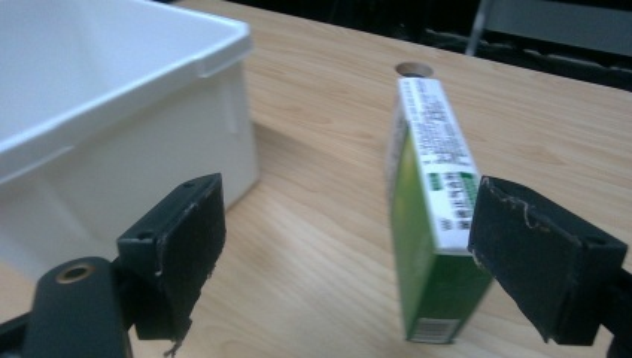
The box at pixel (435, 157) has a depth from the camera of 0.16 m.
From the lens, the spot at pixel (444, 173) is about 0.15 m away.
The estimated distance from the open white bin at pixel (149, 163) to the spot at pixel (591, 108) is 0.44 m.
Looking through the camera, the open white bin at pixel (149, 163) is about 0.18 m away.
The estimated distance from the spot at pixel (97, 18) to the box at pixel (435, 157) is 0.30 m.
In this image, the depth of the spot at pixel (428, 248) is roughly 0.14 m.
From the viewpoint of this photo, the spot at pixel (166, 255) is 0.06 m away.
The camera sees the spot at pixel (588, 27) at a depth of 1.27 m.
